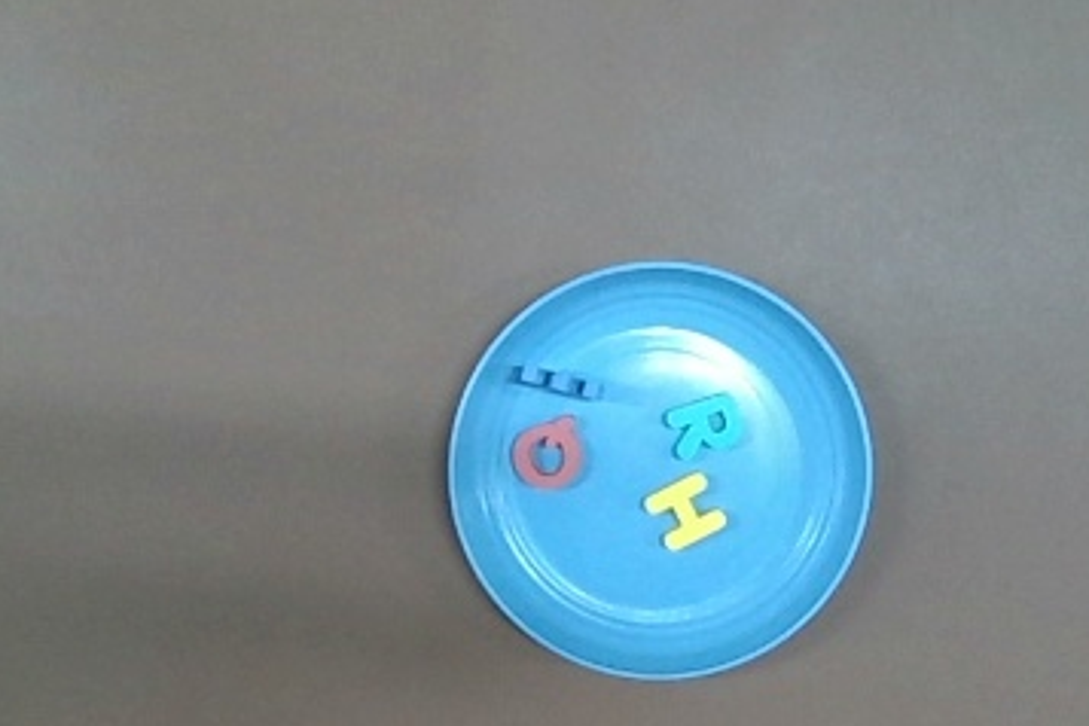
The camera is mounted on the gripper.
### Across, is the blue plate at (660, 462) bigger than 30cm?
No

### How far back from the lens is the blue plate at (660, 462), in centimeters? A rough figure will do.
57

